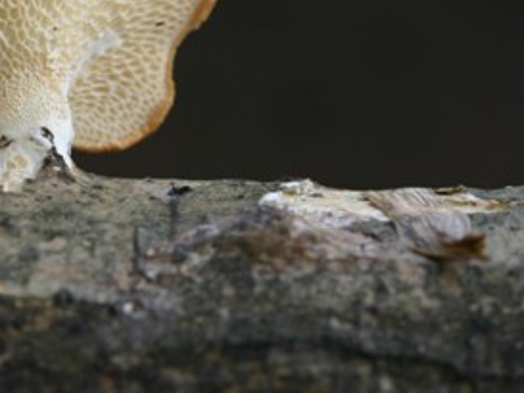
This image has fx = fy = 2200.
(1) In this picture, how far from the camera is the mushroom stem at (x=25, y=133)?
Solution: about 211 mm
